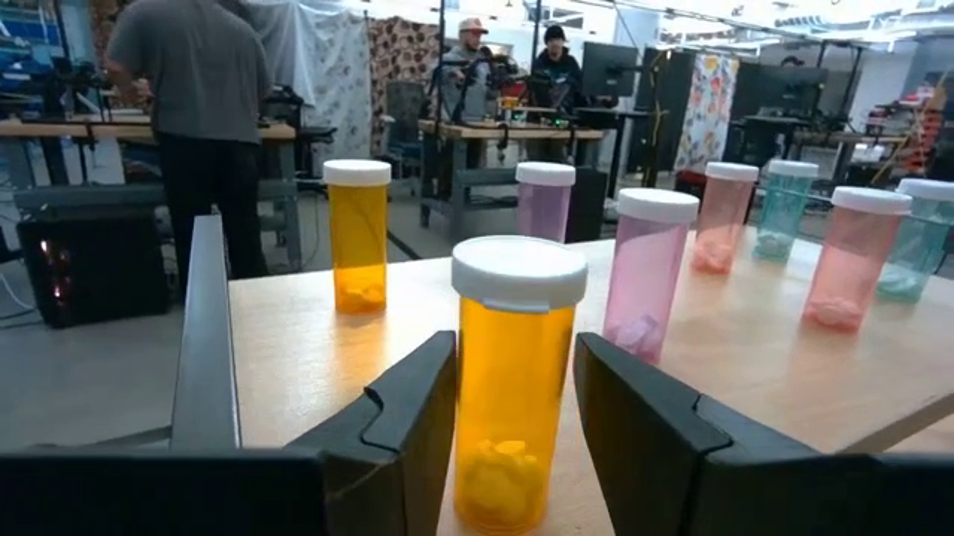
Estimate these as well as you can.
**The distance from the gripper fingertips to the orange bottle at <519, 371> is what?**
The fingertips are 9 millimeters from the orange bottle at <519, 371>.

